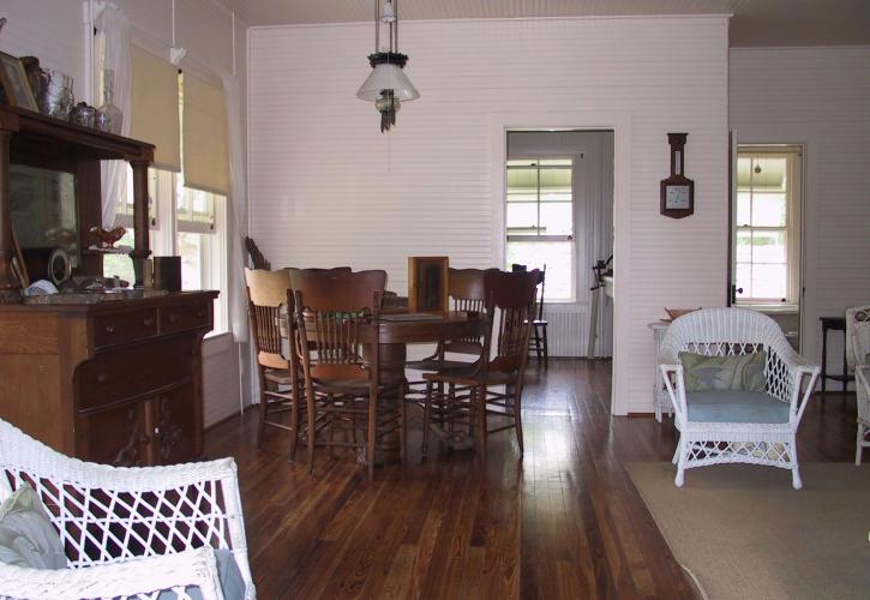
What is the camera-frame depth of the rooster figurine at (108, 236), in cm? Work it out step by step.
Edge pixels: (89, 233), (126, 233)
Physical span across the line of sight ≈ 16.8 cm
Span in pixels = 126 - 89 = 37 px
Focal length ≈ 820 px
Depth = focal length × physical span / span in pixels = 820 × 16.8 / 37 = 372.3 cm
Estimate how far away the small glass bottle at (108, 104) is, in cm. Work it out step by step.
Edge pixels: (110, 69), (110, 133)
Physical span across the line of sight ≈ 28.1 cm
Span in pixels = 133 - 69 = 64 px
Depth = focal length × physical span / span in pixels = 820 × 28.1 / 64 = 360.0 cm
